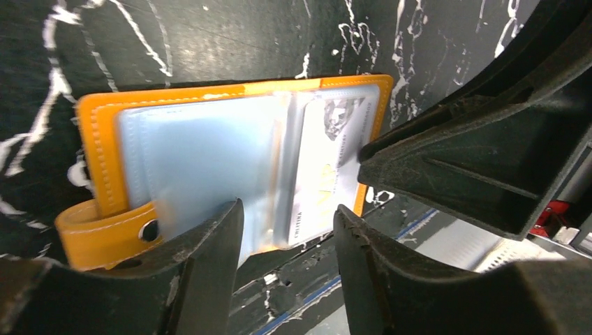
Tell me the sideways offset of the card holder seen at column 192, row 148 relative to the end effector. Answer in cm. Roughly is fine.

left by 4 cm

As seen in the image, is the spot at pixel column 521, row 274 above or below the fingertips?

below

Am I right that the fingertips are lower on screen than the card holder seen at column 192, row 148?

yes

